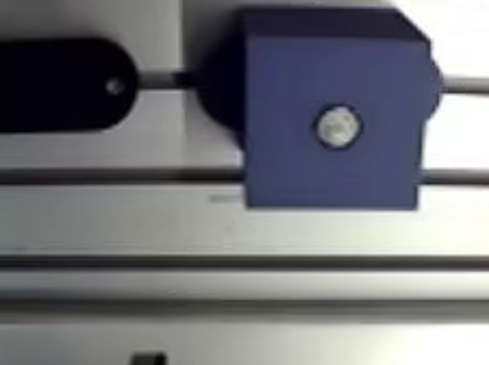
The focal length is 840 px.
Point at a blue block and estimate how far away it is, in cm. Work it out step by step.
Location: (329, 101)
Edge pixels: (240, 108), (435, 108)
Span in the image = 435 − 240 = 195 px
True span ≈ 8.0 cm
Depth = focal length × true span / span in the image = 840 × 8.0 / 195 = 34.5 cm
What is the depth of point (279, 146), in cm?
33.9
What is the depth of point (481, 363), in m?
0.467
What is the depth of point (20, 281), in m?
0.452
